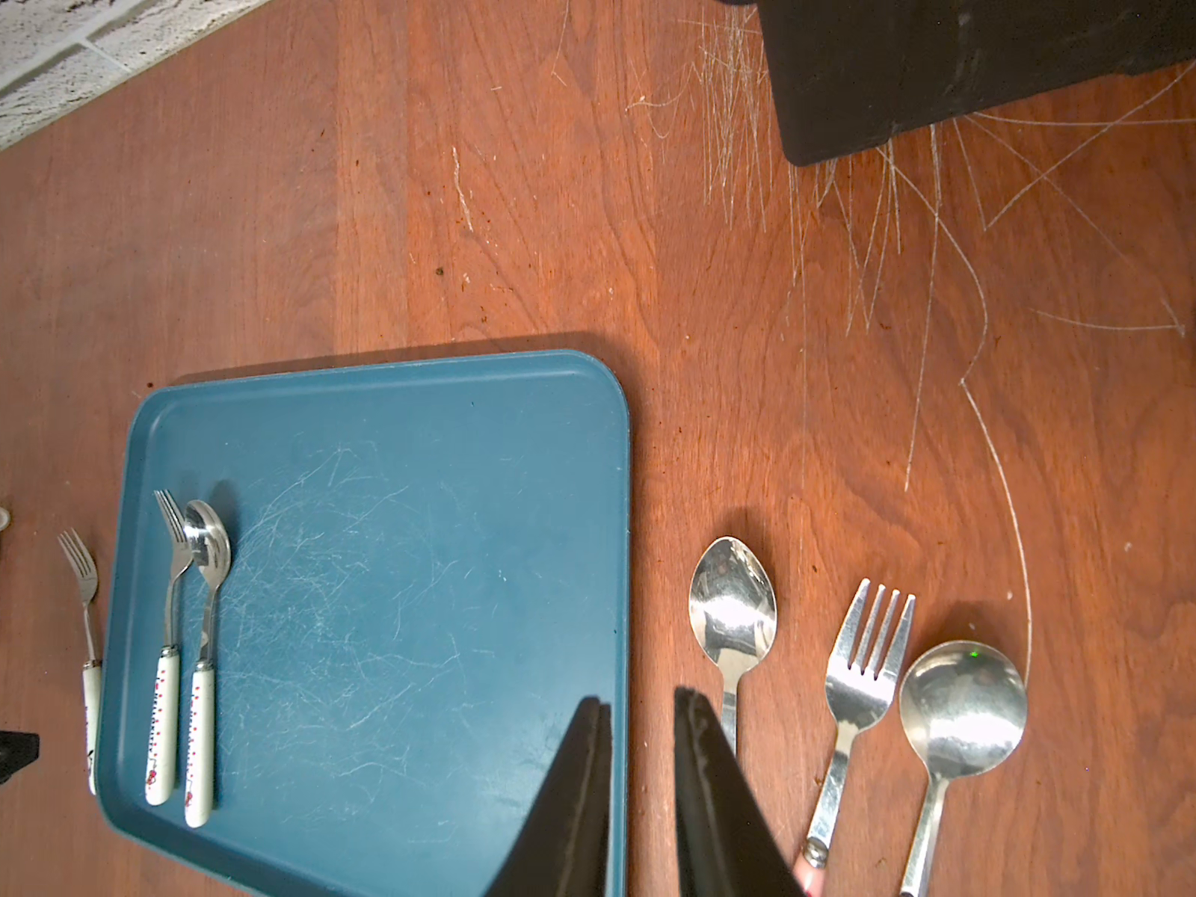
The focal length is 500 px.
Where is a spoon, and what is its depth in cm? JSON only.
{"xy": [732, 596], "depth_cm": 19.7}
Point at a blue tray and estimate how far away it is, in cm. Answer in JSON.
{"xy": [418, 493], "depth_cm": 26.8}
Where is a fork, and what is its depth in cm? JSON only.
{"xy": [862, 680], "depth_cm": 18.7}
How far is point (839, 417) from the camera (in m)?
0.20
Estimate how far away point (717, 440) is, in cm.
21.7
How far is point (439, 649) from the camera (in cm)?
25.4
